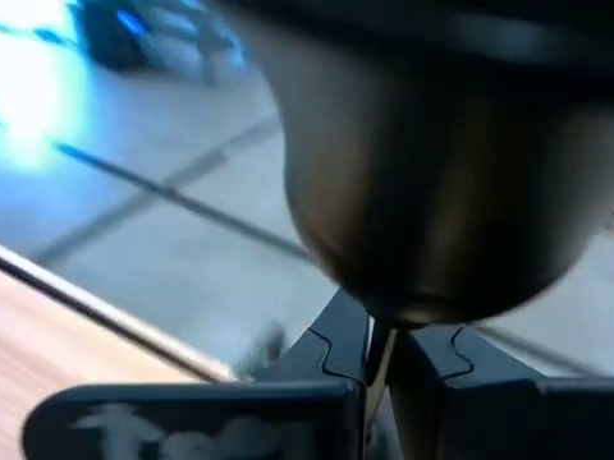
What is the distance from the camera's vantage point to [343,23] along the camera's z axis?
0.045m

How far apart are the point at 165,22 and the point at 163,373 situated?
3412 mm

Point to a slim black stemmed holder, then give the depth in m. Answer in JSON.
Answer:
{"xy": [432, 192], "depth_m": 0.053}

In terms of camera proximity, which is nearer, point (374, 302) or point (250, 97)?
point (374, 302)

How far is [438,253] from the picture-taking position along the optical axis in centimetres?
5.9

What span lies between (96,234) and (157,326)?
2.003 ft

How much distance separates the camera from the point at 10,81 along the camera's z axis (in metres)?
3.018

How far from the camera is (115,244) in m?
1.846

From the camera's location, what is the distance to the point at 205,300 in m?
1.641

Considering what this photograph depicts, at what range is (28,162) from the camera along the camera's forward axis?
2.268 m

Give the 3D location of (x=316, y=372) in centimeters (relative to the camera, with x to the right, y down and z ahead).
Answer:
(0.1, 2.1, 6.1)

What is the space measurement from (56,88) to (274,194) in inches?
74.92

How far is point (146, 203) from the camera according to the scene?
208.3 centimetres

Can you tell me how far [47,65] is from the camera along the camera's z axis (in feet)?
10.809

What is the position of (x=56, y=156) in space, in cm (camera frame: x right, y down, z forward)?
(-133.8, -39.5, 234.8)

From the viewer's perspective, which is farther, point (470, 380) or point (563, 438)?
point (470, 380)

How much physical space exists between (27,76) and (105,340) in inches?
134.97
